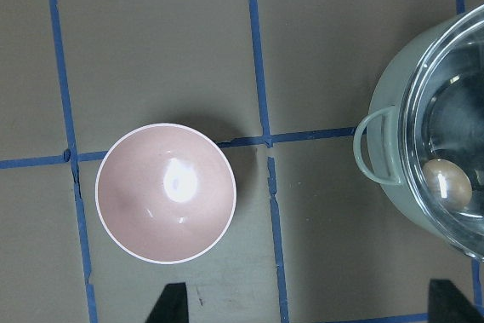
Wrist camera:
Is the egg seen at [446, 181] sitting left or right of the fingertips? -> Right.
Determine if the end effector, advanced 40 centimetres along its pointing direction, would still be short of the egg seen at [446, 181]. (Y/N) -> N.
